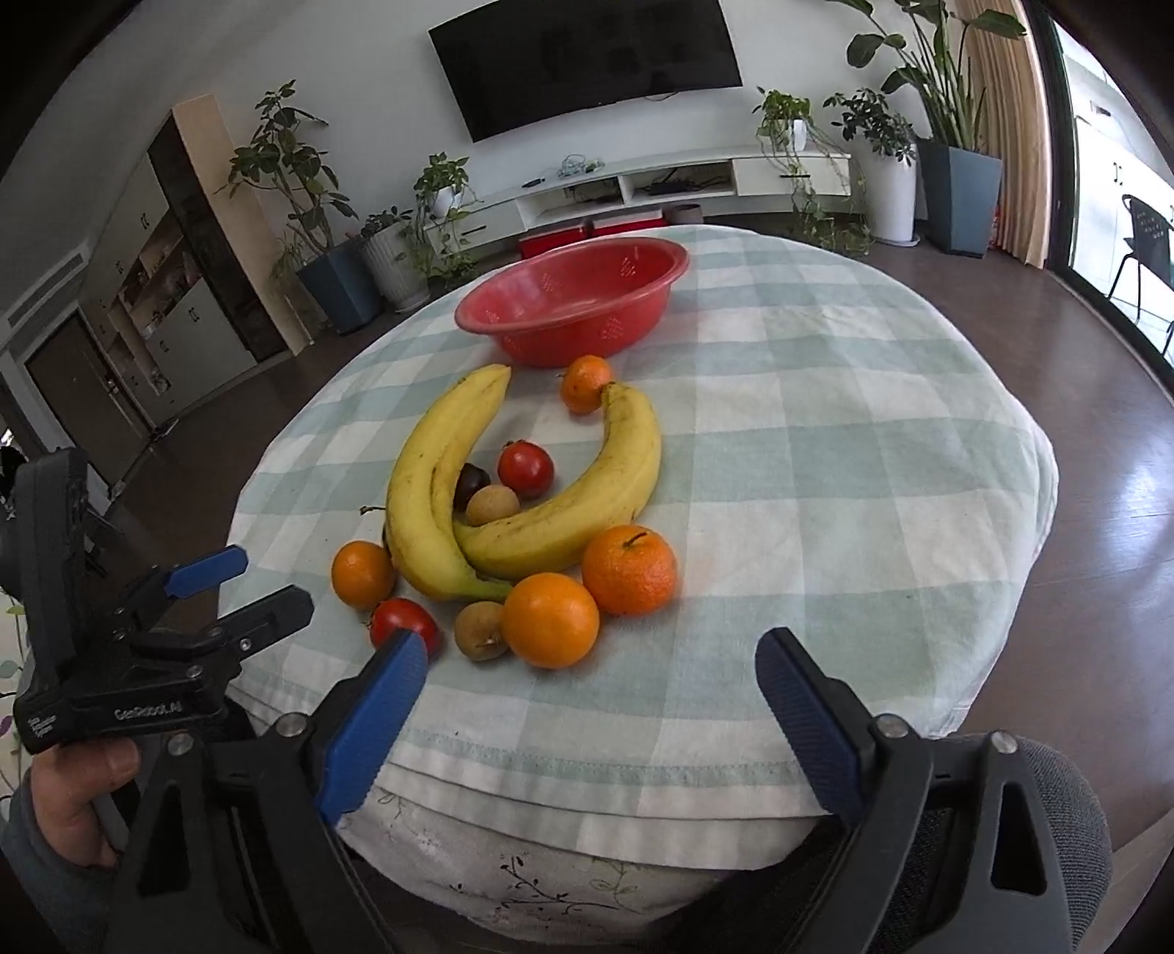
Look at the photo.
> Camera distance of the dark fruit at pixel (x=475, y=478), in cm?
The depth is 25.1 cm.
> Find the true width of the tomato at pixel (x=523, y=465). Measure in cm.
My estimate is 3.3 cm.
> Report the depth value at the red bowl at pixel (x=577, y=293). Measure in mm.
About 403 mm from the camera.
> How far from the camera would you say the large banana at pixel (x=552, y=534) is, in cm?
It's about 19.7 cm away.
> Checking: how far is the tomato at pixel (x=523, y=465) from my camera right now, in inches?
About 9.2 in.
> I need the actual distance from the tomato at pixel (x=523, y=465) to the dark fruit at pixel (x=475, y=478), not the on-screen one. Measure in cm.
3.6 cm or so.
